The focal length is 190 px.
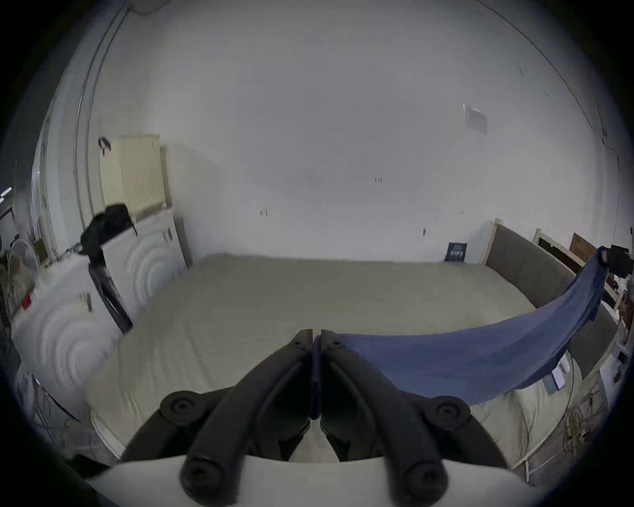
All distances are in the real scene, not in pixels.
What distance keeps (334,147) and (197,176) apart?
0.841 m

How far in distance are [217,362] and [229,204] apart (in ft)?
2.882

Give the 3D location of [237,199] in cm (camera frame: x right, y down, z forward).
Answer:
(-46.8, -32.2, 101.1)

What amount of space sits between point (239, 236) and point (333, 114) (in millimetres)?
898

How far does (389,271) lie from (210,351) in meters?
0.908

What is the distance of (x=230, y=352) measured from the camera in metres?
0.505

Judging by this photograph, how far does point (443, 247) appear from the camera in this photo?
1074 millimetres

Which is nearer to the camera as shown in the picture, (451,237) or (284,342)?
(284,342)

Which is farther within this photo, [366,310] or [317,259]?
[317,259]

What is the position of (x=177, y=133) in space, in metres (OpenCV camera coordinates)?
(-0.894, -0.774, 0.810)

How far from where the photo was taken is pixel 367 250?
43.75 inches

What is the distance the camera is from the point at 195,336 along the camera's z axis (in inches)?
21.16

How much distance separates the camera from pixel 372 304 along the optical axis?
2.393 ft

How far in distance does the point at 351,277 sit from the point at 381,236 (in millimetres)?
344

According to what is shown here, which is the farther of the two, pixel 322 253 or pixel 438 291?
pixel 322 253

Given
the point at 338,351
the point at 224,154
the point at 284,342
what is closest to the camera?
the point at 338,351

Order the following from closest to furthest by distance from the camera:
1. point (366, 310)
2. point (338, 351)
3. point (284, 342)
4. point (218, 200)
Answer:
1. point (338, 351)
2. point (284, 342)
3. point (366, 310)
4. point (218, 200)

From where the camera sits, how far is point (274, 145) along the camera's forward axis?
34.28 inches

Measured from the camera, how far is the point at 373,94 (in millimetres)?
714

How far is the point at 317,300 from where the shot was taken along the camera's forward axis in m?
0.761

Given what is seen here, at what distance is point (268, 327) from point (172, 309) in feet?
1.511

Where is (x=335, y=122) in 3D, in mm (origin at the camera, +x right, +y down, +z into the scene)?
(92, -673, 806)

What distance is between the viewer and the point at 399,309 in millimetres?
695
